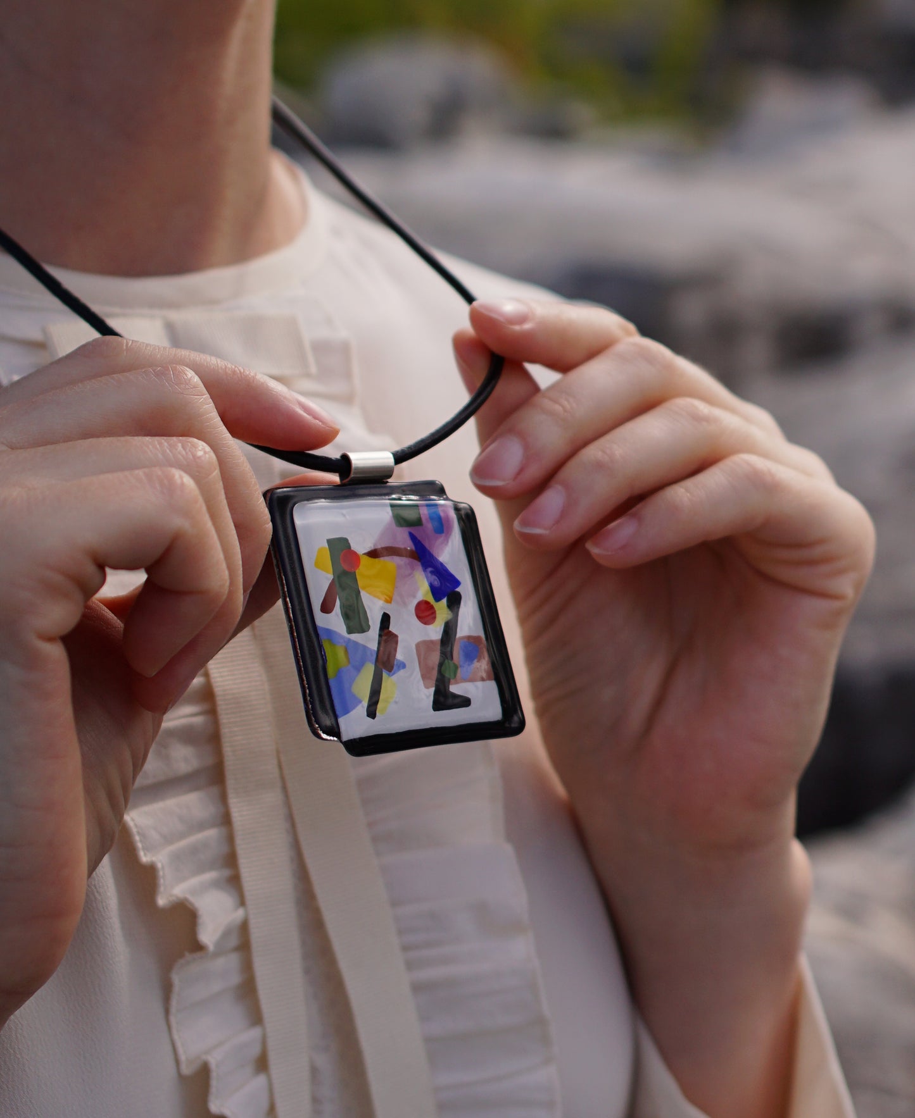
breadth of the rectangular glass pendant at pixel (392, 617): 5 centimeters
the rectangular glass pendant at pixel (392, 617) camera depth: 35 centimeters
